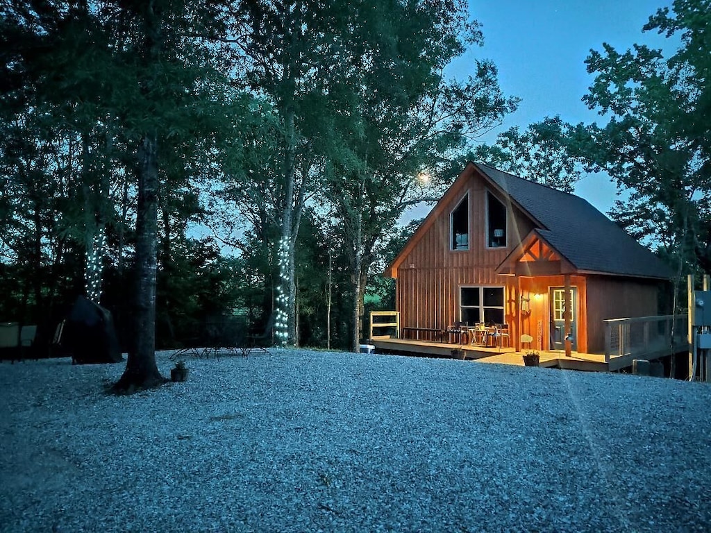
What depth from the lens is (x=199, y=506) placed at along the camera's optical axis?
3.58 metres

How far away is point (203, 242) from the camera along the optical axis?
22.7 meters

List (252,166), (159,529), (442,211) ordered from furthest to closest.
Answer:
1. (442,211)
2. (252,166)
3. (159,529)

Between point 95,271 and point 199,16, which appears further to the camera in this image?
point 95,271

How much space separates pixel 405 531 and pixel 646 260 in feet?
60.8

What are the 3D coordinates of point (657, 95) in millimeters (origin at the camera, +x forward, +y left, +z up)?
(15102, -8684, 4927)

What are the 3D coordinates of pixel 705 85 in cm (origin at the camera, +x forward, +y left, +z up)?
(1225, -818, 424)

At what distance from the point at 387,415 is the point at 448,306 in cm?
1094

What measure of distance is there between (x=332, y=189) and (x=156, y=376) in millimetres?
14507

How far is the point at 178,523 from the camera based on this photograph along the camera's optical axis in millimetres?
3342

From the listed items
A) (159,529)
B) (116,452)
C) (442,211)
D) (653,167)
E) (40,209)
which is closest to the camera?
(159,529)

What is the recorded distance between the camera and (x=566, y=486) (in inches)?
154

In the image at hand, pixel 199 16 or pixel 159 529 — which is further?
pixel 199 16

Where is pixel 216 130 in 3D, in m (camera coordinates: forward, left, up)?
(7.34, 1.95, 1.91)

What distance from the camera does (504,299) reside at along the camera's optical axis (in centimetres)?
1543

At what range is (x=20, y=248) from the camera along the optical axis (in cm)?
1802

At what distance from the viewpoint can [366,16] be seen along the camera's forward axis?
31.5 ft

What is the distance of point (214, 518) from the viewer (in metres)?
3.41

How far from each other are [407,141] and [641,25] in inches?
373

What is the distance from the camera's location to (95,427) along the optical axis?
5.77 meters

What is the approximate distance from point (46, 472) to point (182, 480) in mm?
1247

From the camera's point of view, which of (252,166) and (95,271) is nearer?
(252,166)

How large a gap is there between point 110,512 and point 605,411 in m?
5.47
